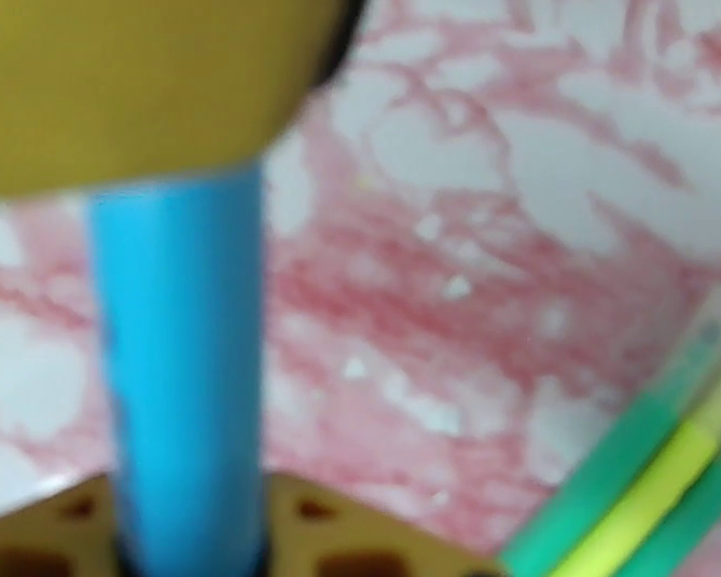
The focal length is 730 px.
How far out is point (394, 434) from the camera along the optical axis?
0.20 metres

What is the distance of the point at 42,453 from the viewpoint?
8.75 inches

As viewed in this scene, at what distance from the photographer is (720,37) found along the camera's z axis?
0.20m

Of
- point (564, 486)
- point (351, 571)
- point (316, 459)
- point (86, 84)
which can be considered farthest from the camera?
point (316, 459)

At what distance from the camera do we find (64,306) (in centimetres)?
22.7

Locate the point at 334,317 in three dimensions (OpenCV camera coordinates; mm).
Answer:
(-7, 8, 210)

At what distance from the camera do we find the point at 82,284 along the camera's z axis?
22.7 cm

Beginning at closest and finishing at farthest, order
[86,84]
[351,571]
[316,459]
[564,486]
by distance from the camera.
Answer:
[86,84] → [351,571] → [564,486] → [316,459]

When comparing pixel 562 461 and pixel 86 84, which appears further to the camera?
pixel 562 461

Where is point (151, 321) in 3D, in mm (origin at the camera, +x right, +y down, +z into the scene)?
(-15, 3, 50)

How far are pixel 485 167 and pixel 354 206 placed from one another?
0.04 m

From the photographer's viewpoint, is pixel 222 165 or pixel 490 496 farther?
pixel 490 496

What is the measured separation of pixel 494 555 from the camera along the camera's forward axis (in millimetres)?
188

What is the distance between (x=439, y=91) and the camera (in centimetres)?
21.2

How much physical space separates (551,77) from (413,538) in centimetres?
16.6

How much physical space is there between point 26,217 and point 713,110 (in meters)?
0.23

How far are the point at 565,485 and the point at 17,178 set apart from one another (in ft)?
0.58

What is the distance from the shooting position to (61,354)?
0.23 metres

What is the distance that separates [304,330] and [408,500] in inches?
2.34

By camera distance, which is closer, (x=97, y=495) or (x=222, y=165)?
(x=222, y=165)

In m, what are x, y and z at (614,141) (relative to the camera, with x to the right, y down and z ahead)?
(0.077, -0.039, 0.200)

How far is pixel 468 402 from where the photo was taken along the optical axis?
19.9 centimetres

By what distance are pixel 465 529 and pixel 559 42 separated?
144 millimetres
